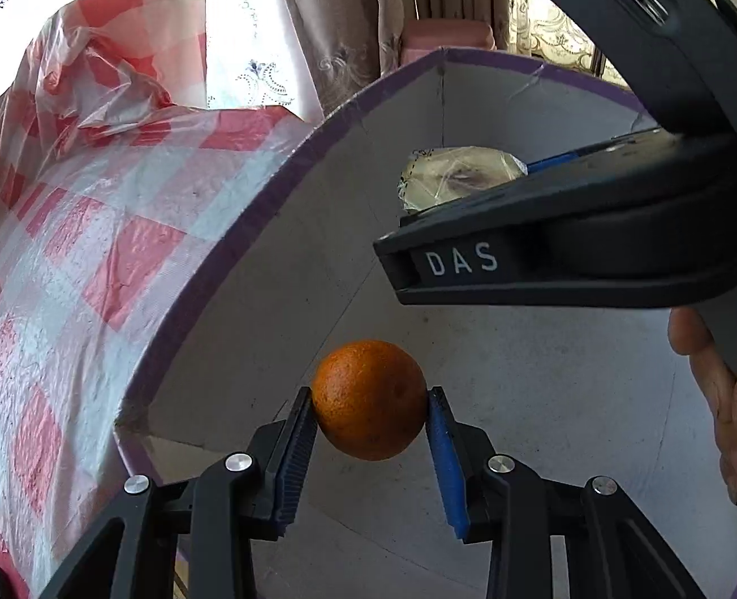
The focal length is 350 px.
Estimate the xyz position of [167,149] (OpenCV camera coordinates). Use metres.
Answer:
(-0.137, -0.104, 0.194)

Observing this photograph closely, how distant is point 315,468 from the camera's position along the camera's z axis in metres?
0.184

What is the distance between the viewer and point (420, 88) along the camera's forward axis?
20.4cm

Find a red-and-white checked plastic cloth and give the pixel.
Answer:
(60, 231)

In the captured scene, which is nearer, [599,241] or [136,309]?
[599,241]

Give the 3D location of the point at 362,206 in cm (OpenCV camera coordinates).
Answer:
(-0.4, -5.8, 21.2)

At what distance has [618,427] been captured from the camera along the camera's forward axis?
0.163m

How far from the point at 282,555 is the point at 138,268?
0.174 meters

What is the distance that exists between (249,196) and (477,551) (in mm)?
214

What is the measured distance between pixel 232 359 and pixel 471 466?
11.6 centimetres

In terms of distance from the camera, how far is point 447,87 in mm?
225

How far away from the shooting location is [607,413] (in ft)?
0.556

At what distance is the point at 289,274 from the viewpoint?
0.172m

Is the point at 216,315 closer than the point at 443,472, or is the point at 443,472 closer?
the point at 443,472

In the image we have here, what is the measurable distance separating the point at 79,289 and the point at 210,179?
0.097m

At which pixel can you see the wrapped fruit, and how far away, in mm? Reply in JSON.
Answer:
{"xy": [456, 177], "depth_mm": 147}

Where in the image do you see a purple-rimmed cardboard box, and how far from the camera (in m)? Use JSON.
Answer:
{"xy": [236, 254], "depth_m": 0.134}

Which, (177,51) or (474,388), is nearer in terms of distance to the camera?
(474,388)

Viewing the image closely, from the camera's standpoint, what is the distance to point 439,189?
145mm

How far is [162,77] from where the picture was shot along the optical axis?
0.779 feet
